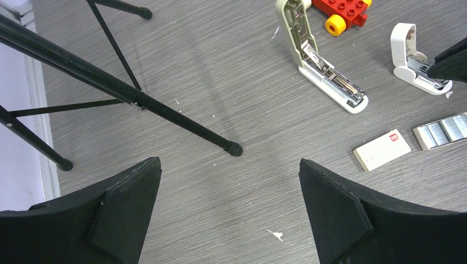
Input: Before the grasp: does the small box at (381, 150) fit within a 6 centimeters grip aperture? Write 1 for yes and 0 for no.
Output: 1
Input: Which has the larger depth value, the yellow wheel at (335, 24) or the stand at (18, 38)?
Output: It's the yellow wheel.
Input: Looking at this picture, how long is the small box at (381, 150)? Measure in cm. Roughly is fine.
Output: Probably 6 centimeters.
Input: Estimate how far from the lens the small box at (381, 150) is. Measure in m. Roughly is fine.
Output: About 0.29 meters from the camera.
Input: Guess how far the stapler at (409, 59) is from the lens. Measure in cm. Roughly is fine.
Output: It's 29 centimeters away.
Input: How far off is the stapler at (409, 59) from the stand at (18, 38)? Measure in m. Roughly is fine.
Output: Around 0.39 meters.
